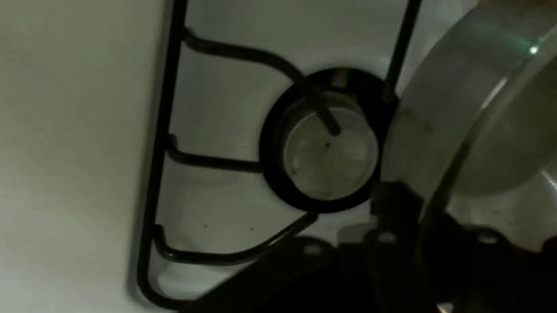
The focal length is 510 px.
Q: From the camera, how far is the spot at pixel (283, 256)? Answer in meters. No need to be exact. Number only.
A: 0.12
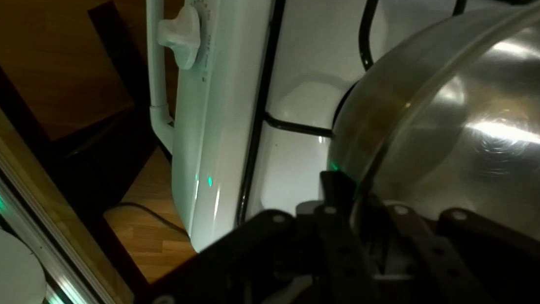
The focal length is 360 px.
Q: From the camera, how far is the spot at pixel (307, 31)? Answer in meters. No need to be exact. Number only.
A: 0.27
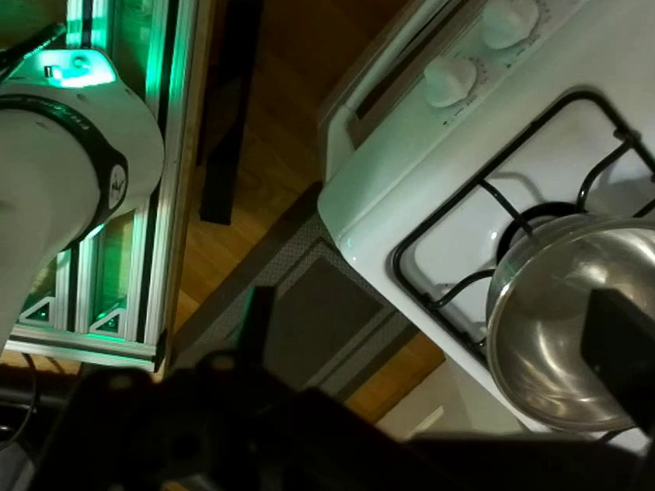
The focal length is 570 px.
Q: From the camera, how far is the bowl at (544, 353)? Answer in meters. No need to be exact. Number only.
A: 0.53
